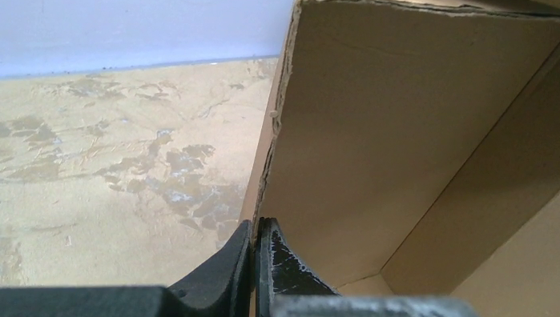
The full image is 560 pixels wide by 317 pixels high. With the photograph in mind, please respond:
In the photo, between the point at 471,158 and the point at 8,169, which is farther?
the point at 8,169

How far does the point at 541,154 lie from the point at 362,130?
0.12 metres

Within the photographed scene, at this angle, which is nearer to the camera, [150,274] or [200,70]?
[150,274]

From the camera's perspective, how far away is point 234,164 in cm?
41.1

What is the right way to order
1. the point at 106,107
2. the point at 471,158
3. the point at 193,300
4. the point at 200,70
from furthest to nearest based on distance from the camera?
the point at 200,70 > the point at 106,107 > the point at 471,158 > the point at 193,300

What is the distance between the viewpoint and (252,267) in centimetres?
11.9

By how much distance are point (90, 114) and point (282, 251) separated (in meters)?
0.39

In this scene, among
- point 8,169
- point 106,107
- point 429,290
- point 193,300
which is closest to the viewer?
point 193,300

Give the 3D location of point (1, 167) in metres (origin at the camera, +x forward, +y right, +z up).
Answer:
(0.323, -0.265, -0.009)

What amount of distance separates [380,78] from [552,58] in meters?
0.11

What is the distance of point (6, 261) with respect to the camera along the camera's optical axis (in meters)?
0.27

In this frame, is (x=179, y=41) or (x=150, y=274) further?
(x=179, y=41)

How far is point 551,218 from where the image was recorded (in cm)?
20.7

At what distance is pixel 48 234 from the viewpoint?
0.29m

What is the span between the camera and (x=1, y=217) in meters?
0.29

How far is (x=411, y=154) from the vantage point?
21.6 cm

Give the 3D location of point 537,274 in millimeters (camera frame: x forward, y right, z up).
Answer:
(246, 188, -84)

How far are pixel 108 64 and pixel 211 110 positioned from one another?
0.18 m

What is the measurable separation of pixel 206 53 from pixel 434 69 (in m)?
0.48

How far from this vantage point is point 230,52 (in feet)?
2.02

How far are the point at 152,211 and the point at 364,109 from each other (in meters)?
0.24

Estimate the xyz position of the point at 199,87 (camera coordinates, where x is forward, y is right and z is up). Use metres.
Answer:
(0.506, -0.117, 0.104)

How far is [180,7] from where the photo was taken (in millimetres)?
516
